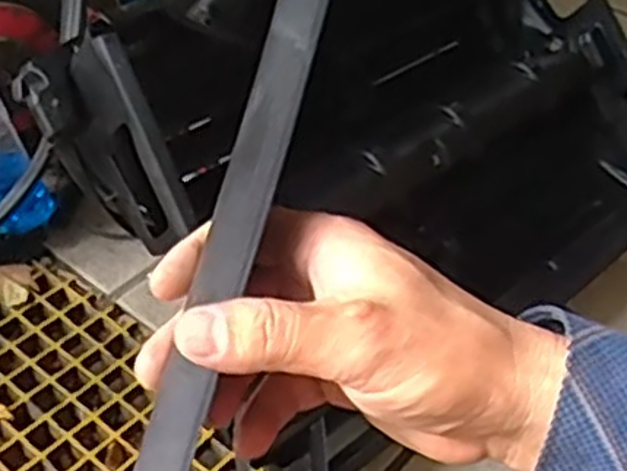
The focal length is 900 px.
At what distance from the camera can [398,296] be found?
0.322 metres

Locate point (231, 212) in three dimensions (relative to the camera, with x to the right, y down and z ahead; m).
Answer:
(-0.032, -0.009, 0.350)

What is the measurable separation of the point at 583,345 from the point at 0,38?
1028 mm

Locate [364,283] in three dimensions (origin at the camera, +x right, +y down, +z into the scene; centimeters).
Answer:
(1.9, 1.7, 33.0)

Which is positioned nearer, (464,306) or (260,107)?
(464,306)

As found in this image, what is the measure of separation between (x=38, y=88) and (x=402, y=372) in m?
0.674

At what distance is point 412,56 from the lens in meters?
1.322

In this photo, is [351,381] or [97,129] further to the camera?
[97,129]

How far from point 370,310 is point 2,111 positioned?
3.268ft

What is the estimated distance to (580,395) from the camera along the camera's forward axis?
1.041 ft

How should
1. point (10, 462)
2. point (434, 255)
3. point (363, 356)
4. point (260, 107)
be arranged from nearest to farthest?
point (363, 356)
point (260, 107)
point (10, 462)
point (434, 255)

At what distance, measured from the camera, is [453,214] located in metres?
1.182

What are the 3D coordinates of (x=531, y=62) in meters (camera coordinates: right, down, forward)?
(0.312, -0.249, 1.302)

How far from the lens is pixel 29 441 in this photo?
103.6 cm

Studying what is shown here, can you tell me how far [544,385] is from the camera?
322 mm

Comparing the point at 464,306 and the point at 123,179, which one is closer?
the point at 464,306

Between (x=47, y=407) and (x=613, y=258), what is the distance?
0.801 meters

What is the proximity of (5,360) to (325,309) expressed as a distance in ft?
2.974

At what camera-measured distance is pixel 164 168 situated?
2.777 ft

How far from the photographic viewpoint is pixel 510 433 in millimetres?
334

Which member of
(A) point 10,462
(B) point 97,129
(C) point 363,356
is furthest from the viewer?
(A) point 10,462

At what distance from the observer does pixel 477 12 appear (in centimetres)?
137.2

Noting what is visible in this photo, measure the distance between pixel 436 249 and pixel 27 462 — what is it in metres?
0.569
